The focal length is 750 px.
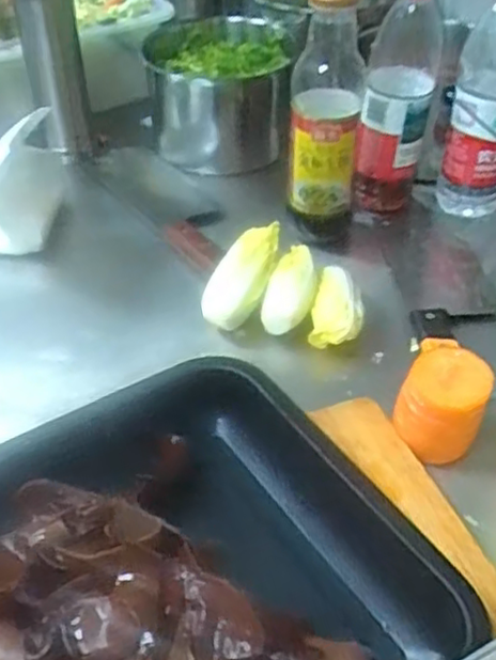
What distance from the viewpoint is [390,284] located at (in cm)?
73.6

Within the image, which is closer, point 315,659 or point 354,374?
point 315,659

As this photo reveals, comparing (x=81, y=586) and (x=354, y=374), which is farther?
(x=354, y=374)

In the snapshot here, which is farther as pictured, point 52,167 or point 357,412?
point 52,167

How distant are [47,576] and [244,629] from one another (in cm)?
11.5

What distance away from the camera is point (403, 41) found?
0.731 m

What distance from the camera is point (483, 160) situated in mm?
768

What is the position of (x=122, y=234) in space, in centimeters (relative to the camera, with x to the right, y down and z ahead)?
(-13.1, -9.9, 78.6)

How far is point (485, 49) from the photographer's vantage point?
733mm

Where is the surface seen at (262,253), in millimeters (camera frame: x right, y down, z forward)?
(12, -66, 664)

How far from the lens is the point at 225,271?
669mm

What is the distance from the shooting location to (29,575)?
412mm

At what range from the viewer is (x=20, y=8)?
0.817m

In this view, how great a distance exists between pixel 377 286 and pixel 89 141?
1.315 ft

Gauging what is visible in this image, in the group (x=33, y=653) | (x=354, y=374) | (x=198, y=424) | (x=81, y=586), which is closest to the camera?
(x=33, y=653)

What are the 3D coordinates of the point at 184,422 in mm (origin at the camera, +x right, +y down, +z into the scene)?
(-41, 60, 485)

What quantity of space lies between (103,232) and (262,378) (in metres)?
0.348

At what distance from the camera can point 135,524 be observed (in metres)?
0.414

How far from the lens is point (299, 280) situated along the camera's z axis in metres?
0.643

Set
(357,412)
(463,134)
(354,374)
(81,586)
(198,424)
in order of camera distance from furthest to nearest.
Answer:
1. (463,134)
2. (354,374)
3. (357,412)
4. (198,424)
5. (81,586)

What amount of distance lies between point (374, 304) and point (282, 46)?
37.3 centimetres

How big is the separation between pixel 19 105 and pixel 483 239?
54.1cm

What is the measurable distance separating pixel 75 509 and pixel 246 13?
733 mm
